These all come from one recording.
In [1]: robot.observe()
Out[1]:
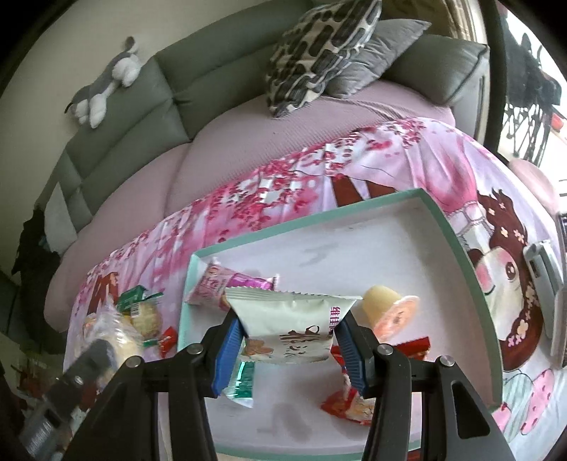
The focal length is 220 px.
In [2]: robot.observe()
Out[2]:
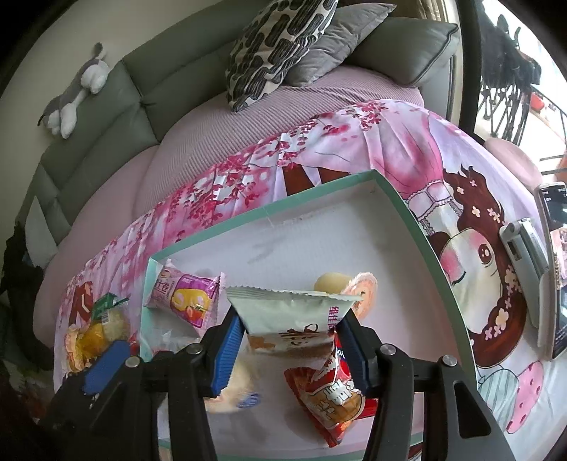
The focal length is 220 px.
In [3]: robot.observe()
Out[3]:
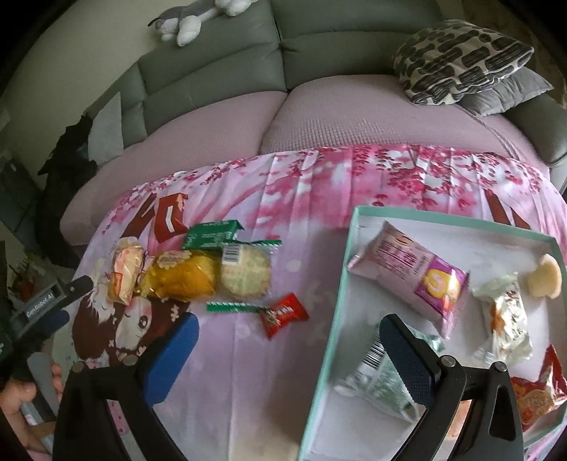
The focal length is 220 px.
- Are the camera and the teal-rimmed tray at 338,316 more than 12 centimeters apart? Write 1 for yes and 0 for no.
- 1
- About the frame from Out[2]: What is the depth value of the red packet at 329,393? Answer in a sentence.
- The range from the camera to the red packet at 329,393 is 9.8 centimeters.
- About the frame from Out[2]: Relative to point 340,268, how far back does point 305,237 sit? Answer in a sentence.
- The depth of point 305,237 exceeds that of point 340,268 by 2.8 centimeters.
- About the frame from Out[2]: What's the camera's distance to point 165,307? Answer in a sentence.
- Relative to the camera, point 165,307 sits at a depth of 19.6 centimeters.
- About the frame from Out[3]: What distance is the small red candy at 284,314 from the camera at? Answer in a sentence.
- The range from the camera to the small red candy at 284,314 is 18.1 centimeters.
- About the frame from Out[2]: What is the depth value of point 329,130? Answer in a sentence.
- Relative to the camera, point 329,130 sits at a depth of 29.9 centimeters.
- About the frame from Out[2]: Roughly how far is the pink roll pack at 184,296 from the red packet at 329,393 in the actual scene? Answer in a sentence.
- The 3D distance between the pink roll pack at 184,296 and the red packet at 329,393 comes to 15.2 centimeters.
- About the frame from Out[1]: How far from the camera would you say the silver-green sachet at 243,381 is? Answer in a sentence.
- The image puts the silver-green sachet at 243,381 at a depth of 16.7 centimeters.
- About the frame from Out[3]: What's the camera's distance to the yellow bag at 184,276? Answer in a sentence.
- From the look of it, the yellow bag at 184,276 is 19.8 centimeters from the camera.
